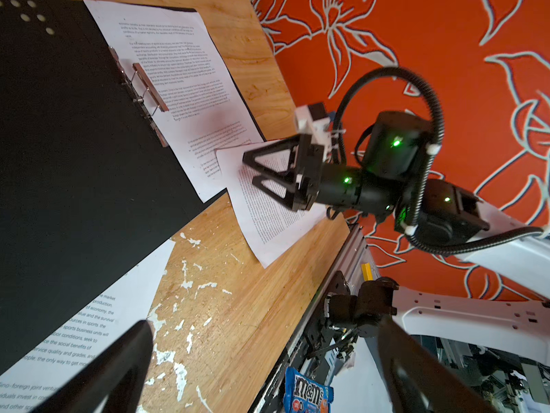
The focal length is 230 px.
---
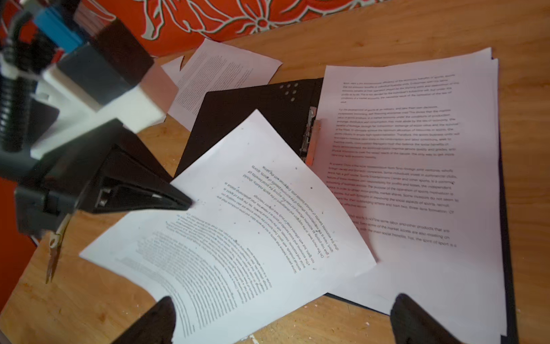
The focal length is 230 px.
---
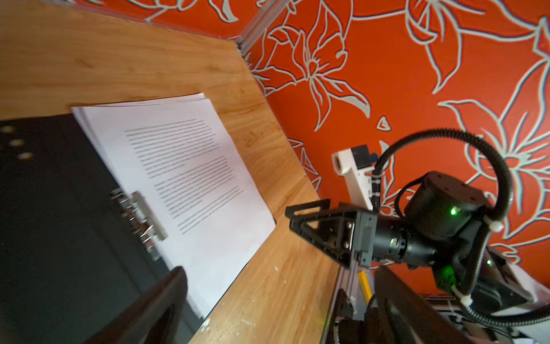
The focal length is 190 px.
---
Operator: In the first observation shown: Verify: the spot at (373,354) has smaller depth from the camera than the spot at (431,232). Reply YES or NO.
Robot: NO.
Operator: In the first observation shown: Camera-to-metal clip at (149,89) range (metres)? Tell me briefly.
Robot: Estimated at 0.308 m.
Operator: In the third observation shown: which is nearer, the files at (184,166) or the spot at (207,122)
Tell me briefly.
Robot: Going with the files at (184,166).
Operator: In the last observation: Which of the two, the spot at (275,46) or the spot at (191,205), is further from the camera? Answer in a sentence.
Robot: The farther one is the spot at (275,46).
